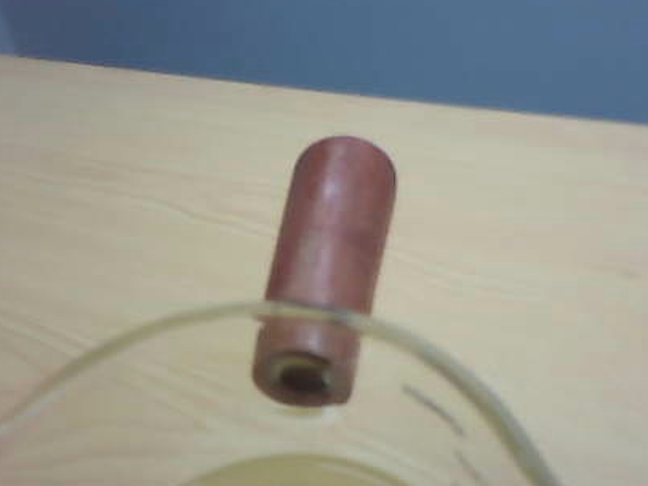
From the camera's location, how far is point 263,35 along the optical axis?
1952 mm

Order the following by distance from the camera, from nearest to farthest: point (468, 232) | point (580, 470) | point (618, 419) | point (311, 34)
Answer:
1. point (580, 470)
2. point (618, 419)
3. point (468, 232)
4. point (311, 34)

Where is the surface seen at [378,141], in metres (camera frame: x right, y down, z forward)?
(0.042, -0.079, 0.563)

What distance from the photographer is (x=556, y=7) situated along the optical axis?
1560 millimetres

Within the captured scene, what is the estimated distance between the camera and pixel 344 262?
4.18 inches

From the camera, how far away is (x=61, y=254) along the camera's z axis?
46.7cm

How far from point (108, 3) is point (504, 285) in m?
2.07

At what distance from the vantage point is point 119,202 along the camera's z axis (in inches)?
20.43

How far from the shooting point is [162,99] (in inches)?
26.50

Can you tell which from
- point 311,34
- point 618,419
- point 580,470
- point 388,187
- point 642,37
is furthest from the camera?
point 311,34

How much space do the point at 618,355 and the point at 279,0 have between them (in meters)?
1.68

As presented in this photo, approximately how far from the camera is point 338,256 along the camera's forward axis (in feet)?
0.35

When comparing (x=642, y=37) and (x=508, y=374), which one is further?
(x=642, y=37)

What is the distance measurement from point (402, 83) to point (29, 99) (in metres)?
1.25

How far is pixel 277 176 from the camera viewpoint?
52.9cm

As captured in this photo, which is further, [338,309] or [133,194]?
[133,194]

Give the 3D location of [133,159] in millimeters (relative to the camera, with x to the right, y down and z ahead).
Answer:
(-147, -65, 575)

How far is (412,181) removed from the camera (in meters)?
0.50

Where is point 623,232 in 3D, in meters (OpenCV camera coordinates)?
(0.179, -0.006, 0.428)

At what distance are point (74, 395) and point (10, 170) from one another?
28.4 centimetres

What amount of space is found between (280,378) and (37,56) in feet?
8.80

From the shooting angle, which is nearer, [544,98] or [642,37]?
[642,37]

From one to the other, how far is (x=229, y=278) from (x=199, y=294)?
0.067 ft
